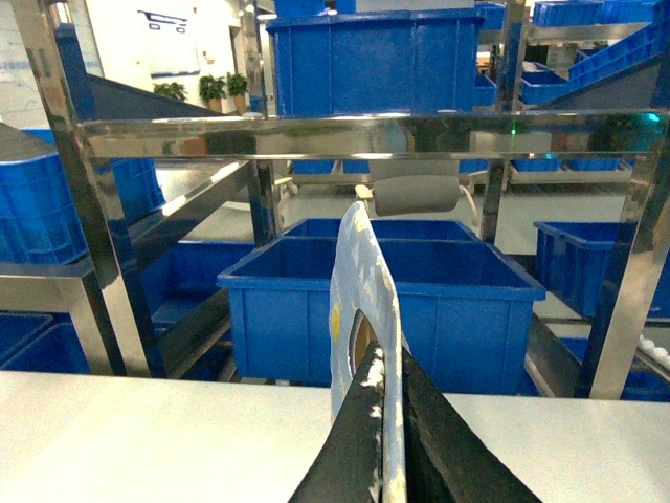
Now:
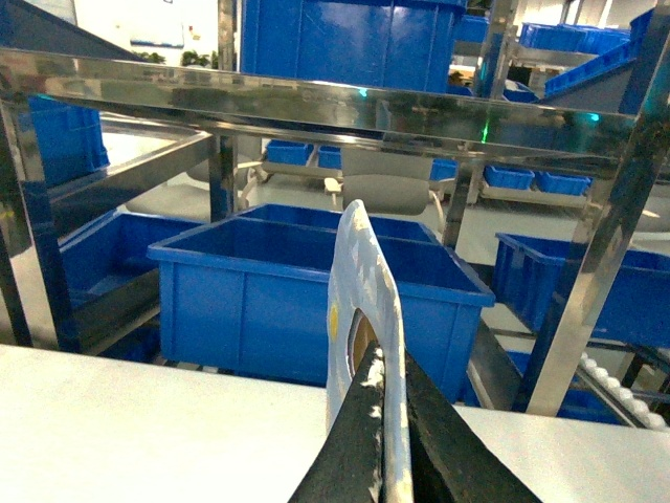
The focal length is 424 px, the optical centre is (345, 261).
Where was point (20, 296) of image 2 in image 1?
[114, 332]
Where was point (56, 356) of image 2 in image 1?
[150, 383]
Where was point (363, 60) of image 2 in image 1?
[393, 78]
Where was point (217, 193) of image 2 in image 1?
[258, 213]
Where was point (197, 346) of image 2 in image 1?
[269, 362]
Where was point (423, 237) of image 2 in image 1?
[463, 236]
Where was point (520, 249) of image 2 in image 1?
[561, 237]
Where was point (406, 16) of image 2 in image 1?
[429, 33]
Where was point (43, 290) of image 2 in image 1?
[134, 325]
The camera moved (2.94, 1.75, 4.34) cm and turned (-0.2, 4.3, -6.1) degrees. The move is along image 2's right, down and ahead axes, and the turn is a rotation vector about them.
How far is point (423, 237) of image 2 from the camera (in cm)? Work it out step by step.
Same point in image 1: (463, 236)
Lens distortion: small
Corrected for the turn = (463, 236) rotated by (0.2, -4.3, 6.1) degrees = (431, 246)
Shift in y = 246 - 237 = 9 px, too small to triangulate
Depth ≈ 106.1 cm
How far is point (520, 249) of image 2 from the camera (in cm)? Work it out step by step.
Same point in image 1: (561, 237)
Lens distortion: small
Corrected for the turn = (561, 237) rotated by (0.2, -4.3, 6.1) degrees = (524, 257)
Shift in y = 257 - 249 = 8 px, too small to triangulate
Depth ≈ 101.1 cm
